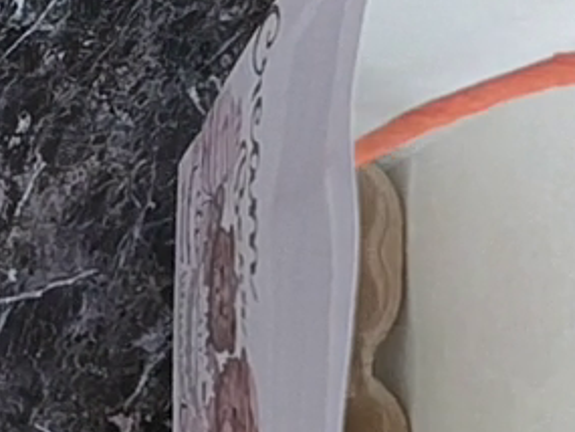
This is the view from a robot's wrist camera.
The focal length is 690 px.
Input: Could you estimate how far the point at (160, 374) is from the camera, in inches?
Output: 16.0 inches.
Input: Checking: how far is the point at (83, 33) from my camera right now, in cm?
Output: 48.2 centimeters.
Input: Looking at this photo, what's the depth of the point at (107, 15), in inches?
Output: 19.0 inches.
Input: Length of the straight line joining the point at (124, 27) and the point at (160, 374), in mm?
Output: 244 millimeters.
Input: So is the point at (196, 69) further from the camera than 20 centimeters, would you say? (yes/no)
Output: Yes.
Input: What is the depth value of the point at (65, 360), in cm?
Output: 41.6 centimeters.
